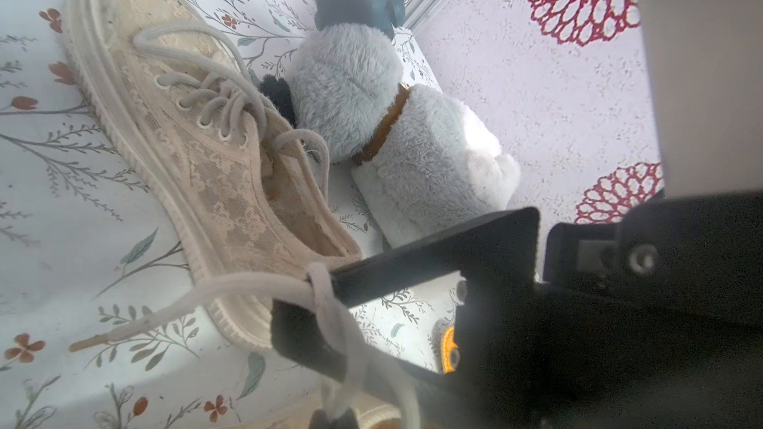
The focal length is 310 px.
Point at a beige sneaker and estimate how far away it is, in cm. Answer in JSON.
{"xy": [206, 140], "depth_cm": 16.0}
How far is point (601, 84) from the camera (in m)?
0.483
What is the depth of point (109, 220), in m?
0.171
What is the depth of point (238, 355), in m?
0.186
